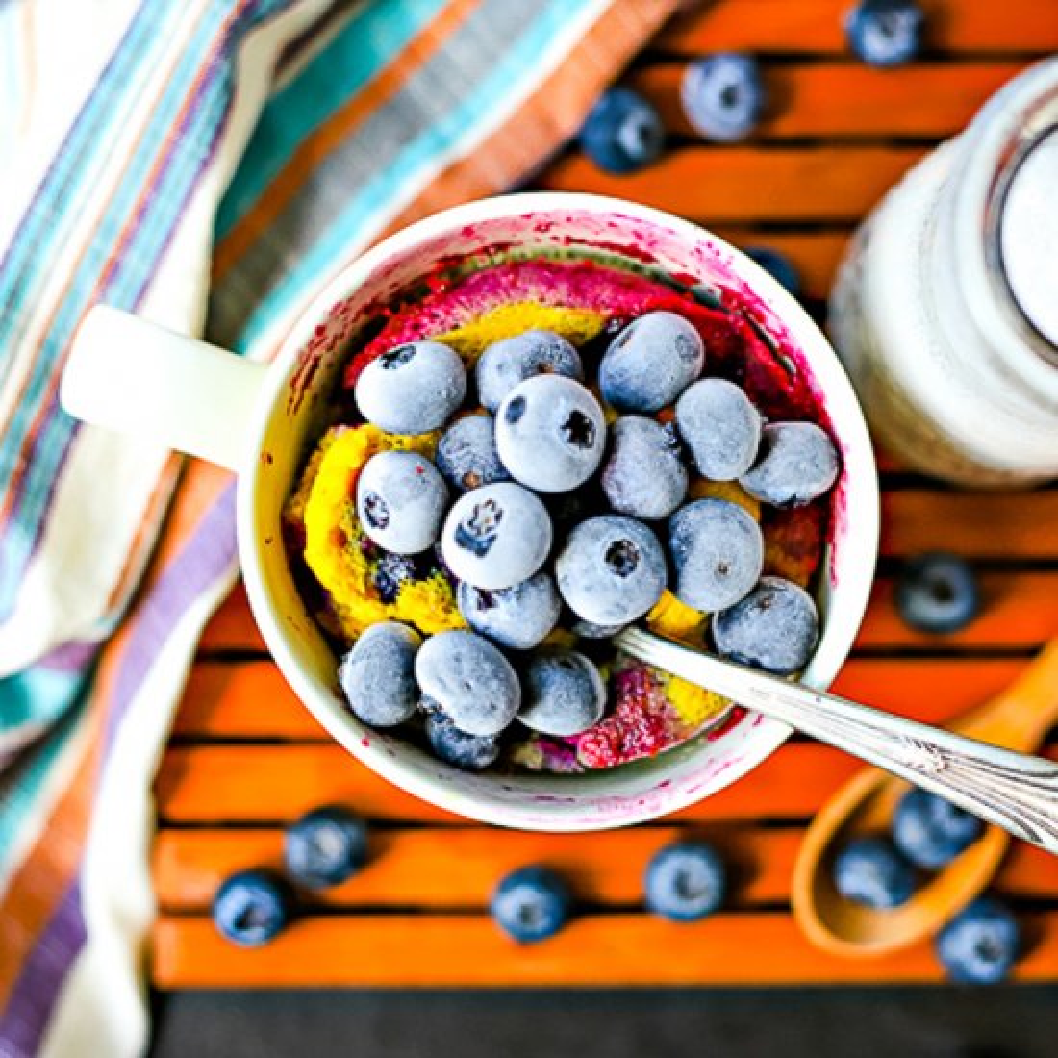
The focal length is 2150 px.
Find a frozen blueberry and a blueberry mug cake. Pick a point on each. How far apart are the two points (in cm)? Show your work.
Frozen blueberry: pixel (551, 433), depth ≈ 27.7 cm
Blueberry mug cake: pixel (558, 510), depth ≈ 29.1 cm
Difference across the image ≈ 1.0 cm
Depth difference = 29.1 − 27.7 = 1.4 cm
Straight-line distance = √(difference across the image² + depth difference²) = √(1.0² + 1.4²) = 1.7 cm
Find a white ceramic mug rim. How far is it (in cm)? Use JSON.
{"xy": [283, 377], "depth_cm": 29.7}
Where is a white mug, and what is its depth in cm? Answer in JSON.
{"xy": [293, 420], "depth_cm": 30.5}
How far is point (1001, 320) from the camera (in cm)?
29.2
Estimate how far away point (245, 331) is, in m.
0.370
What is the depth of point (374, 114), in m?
0.372
